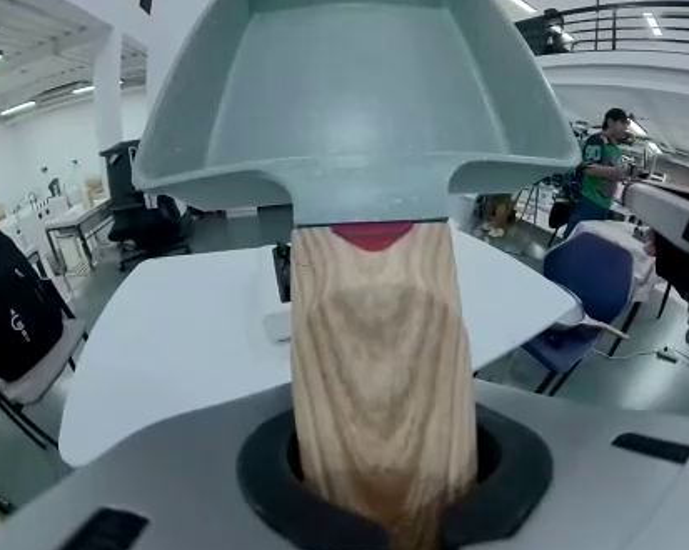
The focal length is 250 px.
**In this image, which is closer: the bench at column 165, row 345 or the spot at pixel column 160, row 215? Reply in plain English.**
The bench at column 165, row 345 is nearer.

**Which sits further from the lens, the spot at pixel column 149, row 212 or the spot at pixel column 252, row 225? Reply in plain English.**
The spot at pixel column 252, row 225.

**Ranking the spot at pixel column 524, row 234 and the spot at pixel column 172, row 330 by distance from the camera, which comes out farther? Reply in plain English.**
Probably the spot at pixel column 524, row 234.

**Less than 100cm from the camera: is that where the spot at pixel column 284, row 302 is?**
yes

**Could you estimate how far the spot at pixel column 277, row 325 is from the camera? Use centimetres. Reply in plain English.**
About 45.1cm from the camera.

